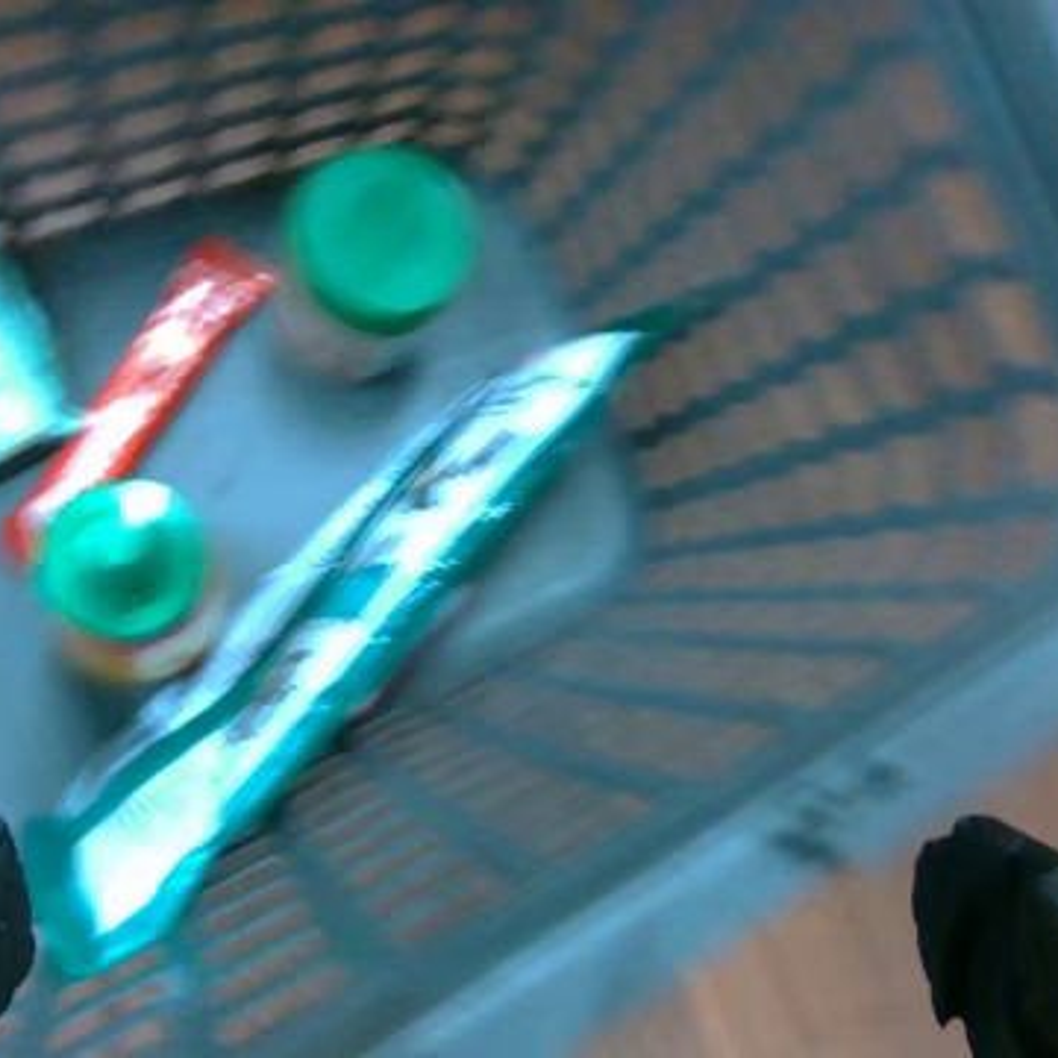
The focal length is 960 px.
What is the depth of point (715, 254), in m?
0.351
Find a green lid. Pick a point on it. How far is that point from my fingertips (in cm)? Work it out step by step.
Where the fingertips would meet: pixel (478, 868), depth ≈ 9.5 cm
Green lid: pixel (377, 218), depth ≈ 33.7 cm
Ahead = object depth - fingertip depth = 33.7 - 9.5 = 24.2 cm
Right of the fingertips ≈ -3.8 cm
Down from the fingertips ≈ -14.4 cm
Distance = sqrt(ahead^2 + right^2 + down^2) = sqrt(24.2^2 + (-3.8)^2 + (-14.4)^2) = 28.4 cm
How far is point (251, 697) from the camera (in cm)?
29.6
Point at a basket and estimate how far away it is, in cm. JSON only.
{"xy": [912, 509], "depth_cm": 30.2}
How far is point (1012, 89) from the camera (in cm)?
24.1
